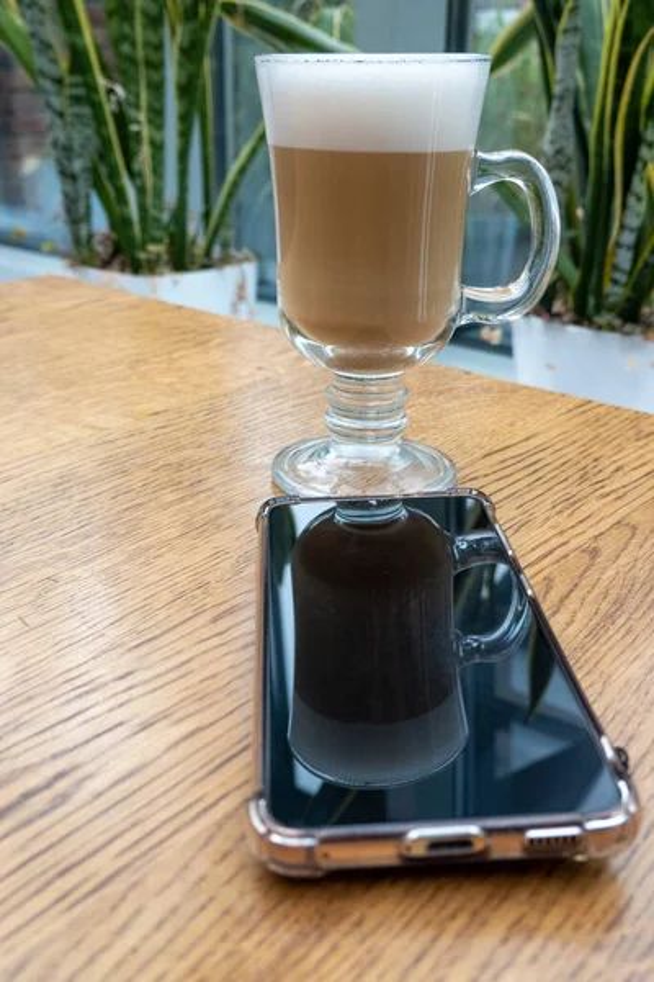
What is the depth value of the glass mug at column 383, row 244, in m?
0.449 m
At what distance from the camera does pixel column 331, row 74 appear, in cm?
43.1 cm
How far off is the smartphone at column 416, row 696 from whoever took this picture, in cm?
34.5 cm
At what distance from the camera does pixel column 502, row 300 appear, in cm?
48.8 cm
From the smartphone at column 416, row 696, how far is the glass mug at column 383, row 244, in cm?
16.4 cm
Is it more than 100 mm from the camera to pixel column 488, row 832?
yes
